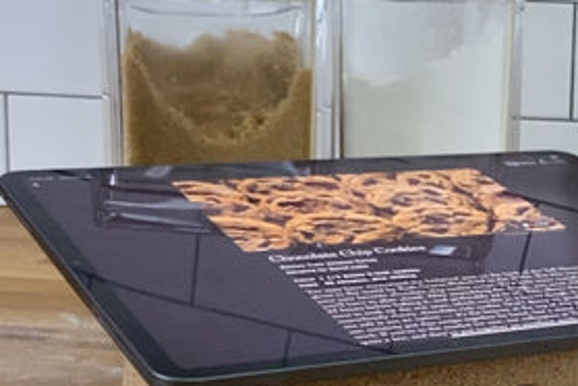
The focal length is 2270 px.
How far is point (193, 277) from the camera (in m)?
0.80
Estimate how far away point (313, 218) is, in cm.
87.0
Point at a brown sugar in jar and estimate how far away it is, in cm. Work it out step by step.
Pixel: (216, 100)
Edges: (123, 100), (311, 96)
Apparent size = √((311 − 123)² + (100 − 96)²) = 188 px
Real size ≈ 8.8 cm
Depth = focal length × real size / apparent size = 2270 × 8.8 / 188 = 106.3 cm
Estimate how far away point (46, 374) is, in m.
0.91
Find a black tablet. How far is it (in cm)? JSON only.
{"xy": [380, 264], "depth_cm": 83.3}
